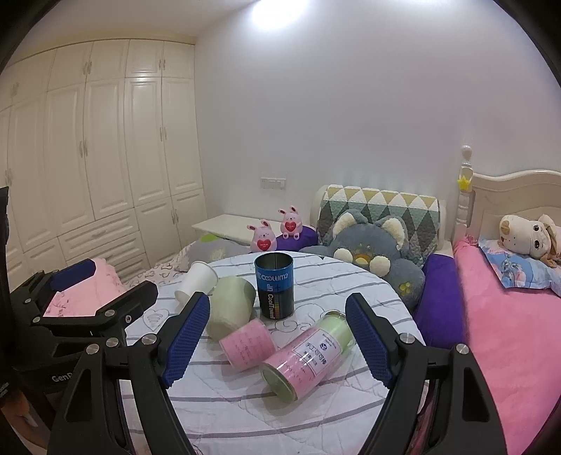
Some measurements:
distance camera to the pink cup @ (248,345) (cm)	26.7
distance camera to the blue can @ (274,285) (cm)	34.8
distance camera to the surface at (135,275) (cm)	169.6
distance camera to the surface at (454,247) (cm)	84.6
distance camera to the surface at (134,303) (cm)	11.3
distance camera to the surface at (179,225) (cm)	203.8
